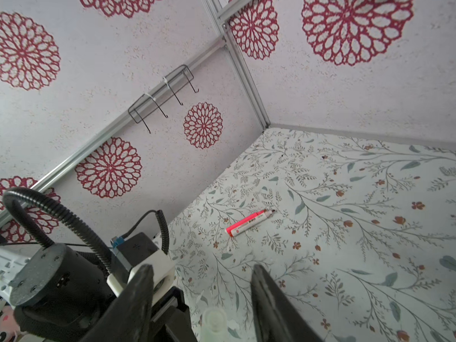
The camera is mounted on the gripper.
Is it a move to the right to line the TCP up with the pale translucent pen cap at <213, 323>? Yes
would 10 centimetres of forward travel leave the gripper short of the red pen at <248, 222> Yes
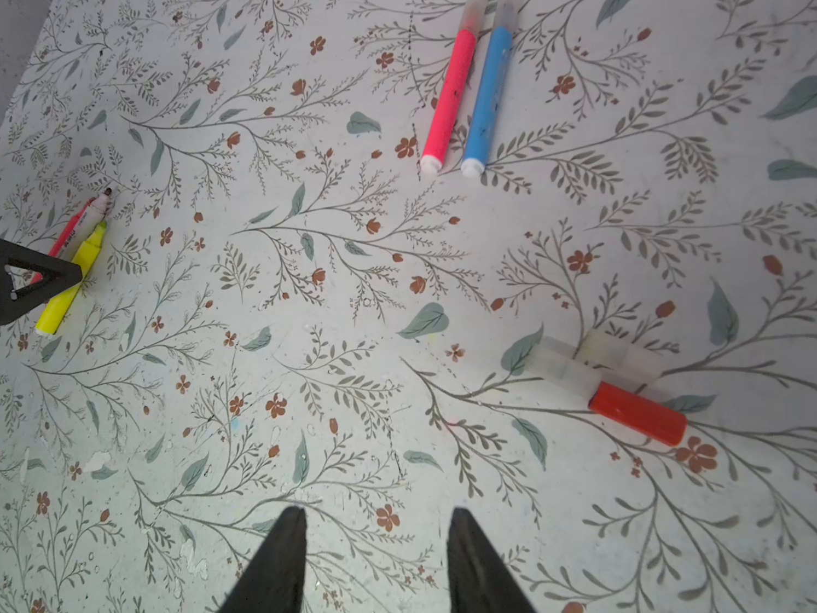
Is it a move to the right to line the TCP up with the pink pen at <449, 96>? Yes
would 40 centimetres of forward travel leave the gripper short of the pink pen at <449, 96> No
